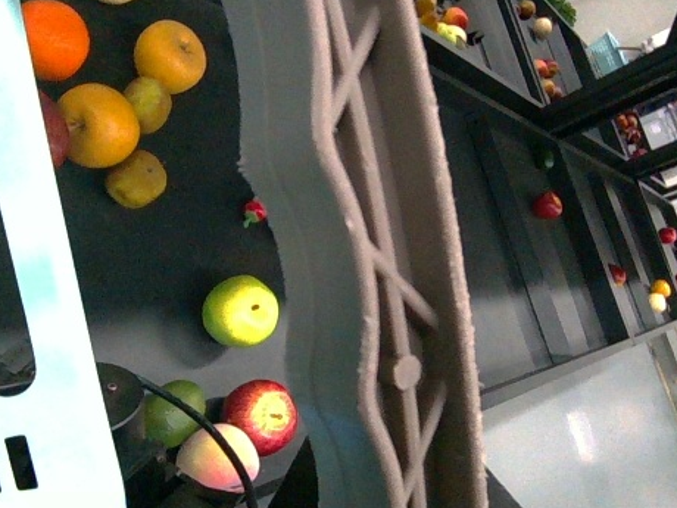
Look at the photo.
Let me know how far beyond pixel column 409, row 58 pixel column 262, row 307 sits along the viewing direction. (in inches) 22.4 inches
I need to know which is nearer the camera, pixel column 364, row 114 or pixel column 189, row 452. pixel column 364, row 114
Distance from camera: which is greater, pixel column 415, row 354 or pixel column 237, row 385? pixel column 237, row 385
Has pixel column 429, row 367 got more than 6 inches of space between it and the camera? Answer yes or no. no
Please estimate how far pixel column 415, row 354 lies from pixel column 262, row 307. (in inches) 22.7 inches
